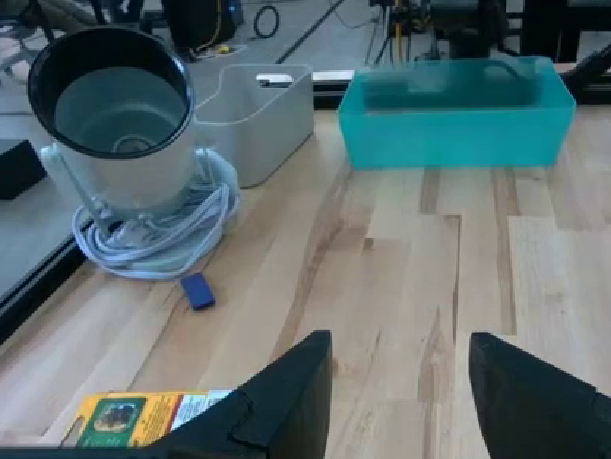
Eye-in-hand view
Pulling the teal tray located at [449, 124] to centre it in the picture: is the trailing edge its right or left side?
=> Right.
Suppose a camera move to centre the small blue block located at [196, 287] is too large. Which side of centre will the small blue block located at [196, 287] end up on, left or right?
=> Right.
